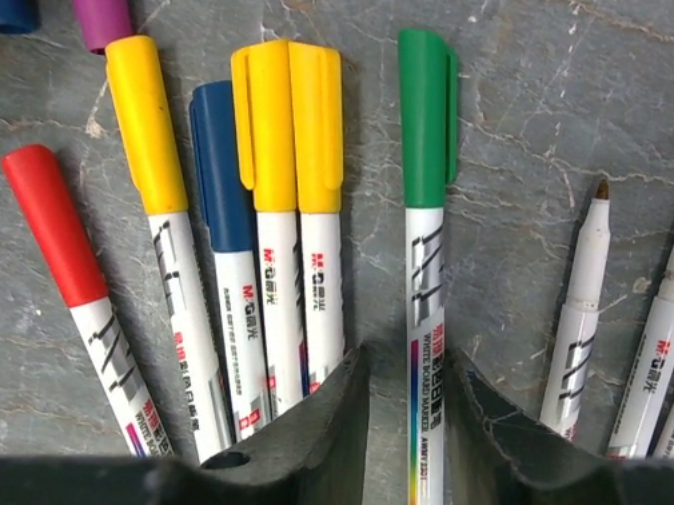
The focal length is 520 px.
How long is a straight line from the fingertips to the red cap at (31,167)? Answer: 4.3 inches
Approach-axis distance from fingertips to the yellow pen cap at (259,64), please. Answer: 1.6 inches
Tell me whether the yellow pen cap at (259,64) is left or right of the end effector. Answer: left
